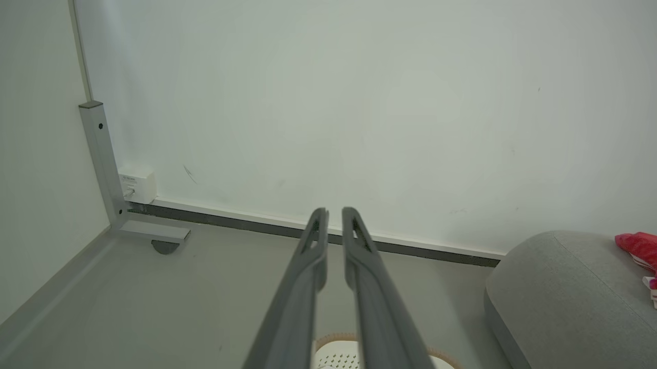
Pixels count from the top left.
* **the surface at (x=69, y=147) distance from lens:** 0.46 meters
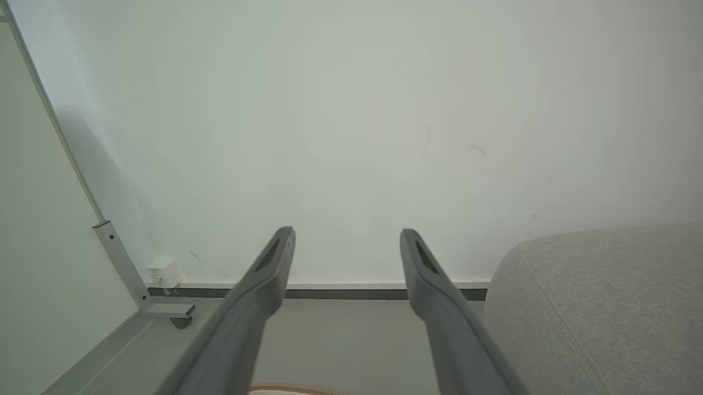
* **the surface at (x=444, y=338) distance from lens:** 0.07 meters
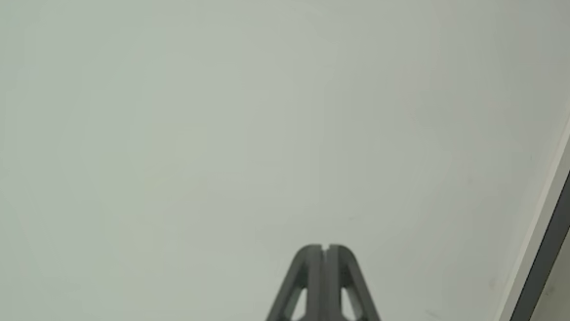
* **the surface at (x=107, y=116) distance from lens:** 0.70 meters
